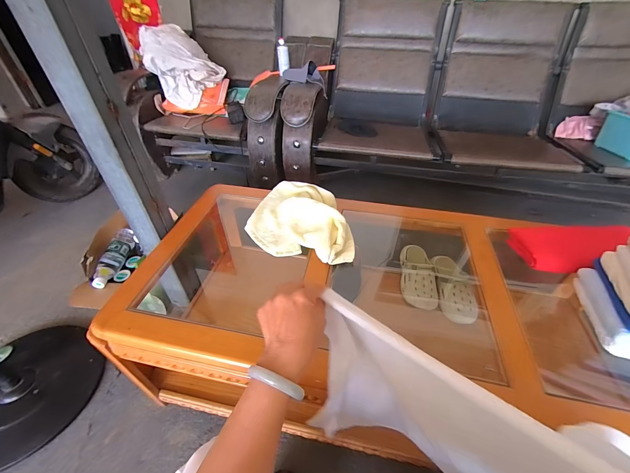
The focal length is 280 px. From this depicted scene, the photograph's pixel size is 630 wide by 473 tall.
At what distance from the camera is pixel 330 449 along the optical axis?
0.73m

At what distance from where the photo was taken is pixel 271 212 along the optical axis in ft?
2.69

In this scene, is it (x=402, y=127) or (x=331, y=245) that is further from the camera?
(x=402, y=127)

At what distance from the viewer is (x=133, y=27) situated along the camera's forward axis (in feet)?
5.69

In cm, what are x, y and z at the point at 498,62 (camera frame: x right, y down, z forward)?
(94.1, -89.3, 143.8)

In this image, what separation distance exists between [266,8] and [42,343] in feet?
5.95

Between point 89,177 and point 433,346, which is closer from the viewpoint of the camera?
point 433,346

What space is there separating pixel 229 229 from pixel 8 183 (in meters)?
1.00

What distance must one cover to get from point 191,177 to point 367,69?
1.25 meters

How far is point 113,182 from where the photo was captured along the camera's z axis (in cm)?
67.9

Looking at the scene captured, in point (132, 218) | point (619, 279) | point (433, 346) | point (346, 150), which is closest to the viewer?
point (619, 279)

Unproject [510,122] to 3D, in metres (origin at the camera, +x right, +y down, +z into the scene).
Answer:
(1.040, -0.607, 1.487)

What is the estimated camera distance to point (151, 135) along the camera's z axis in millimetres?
1473

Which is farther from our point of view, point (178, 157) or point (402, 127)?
point (178, 157)

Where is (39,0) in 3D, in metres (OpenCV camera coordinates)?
(-0.446, -0.382, 0.454)

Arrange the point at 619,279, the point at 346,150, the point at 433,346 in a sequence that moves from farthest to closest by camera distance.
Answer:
the point at 346,150, the point at 433,346, the point at 619,279

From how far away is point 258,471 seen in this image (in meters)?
0.28

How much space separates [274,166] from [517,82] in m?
1.32

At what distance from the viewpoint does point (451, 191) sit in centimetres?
150.5

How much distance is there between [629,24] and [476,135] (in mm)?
809

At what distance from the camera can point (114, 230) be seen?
968mm

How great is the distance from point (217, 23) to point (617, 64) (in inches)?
82.41

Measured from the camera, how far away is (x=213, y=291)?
1044 millimetres
